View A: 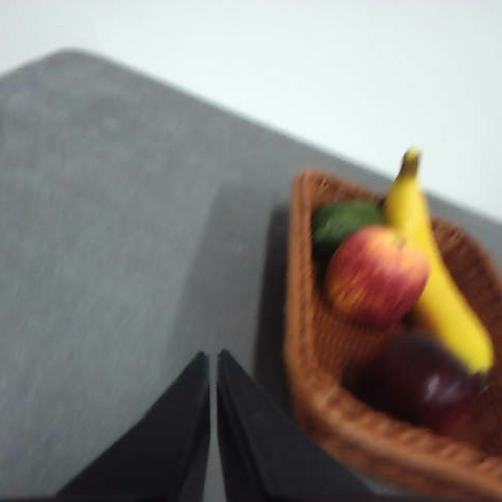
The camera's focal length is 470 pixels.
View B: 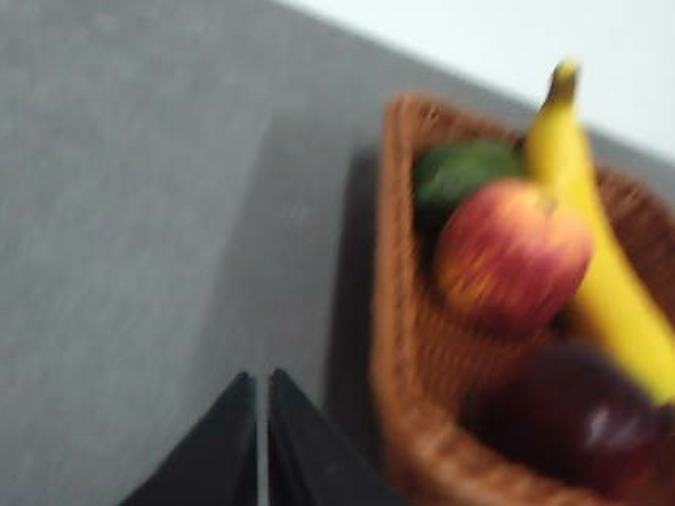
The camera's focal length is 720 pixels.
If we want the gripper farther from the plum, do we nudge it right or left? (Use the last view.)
left
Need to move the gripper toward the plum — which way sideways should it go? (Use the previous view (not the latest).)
right
